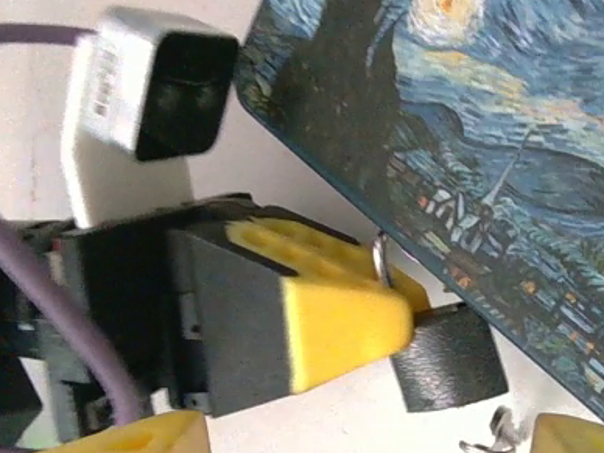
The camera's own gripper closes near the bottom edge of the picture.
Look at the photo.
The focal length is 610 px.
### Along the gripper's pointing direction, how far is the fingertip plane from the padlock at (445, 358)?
around 7.2 cm

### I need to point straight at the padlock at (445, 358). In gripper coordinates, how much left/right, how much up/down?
right by 2.2 cm and down by 4.2 cm

